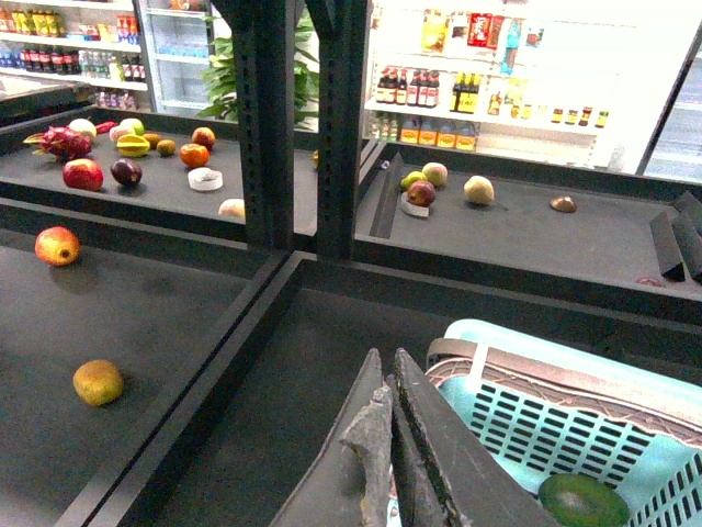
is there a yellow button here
no

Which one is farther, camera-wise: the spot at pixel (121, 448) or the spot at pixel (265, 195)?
the spot at pixel (265, 195)

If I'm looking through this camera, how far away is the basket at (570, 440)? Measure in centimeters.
50.5 centimetres

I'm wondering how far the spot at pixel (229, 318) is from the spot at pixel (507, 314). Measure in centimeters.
50.3 centimetres

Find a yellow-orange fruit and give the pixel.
(97, 382)

